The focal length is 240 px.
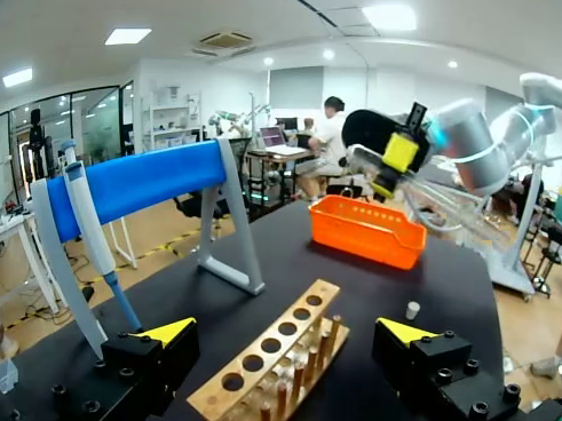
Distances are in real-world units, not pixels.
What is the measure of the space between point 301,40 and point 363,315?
4398mm

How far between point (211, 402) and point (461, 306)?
0.488m

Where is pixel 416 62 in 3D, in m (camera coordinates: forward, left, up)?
(3.394, -2.455, 2.834)

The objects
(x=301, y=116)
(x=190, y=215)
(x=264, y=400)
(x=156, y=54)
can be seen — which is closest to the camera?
(x=264, y=400)

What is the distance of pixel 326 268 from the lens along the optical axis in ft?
1.675

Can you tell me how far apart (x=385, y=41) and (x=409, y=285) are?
3.864 metres

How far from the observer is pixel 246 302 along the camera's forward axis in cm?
40.5

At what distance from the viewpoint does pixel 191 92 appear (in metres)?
4.383

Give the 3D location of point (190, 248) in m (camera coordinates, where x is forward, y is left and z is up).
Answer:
(2.037, 0.803, -0.329)

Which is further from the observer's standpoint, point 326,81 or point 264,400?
point 326,81

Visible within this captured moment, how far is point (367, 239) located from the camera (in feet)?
1.724

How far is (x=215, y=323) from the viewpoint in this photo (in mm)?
353

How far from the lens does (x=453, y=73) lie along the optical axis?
10.702 feet

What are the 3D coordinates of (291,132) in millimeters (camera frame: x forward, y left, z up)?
(5330, -228, 1784)

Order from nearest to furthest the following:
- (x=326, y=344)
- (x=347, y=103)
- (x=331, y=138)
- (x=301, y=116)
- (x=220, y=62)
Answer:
(x=326, y=344)
(x=331, y=138)
(x=220, y=62)
(x=347, y=103)
(x=301, y=116)

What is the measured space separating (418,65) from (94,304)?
5.740 meters

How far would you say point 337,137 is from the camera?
2.454 m

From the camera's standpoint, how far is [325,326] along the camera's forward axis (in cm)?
33.6

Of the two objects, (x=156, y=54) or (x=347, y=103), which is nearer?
(x=156, y=54)

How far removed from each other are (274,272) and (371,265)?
0.222m

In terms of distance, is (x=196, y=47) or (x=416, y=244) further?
(x=196, y=47)

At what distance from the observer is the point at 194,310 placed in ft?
1.237

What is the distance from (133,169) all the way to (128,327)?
26.4 centimetres
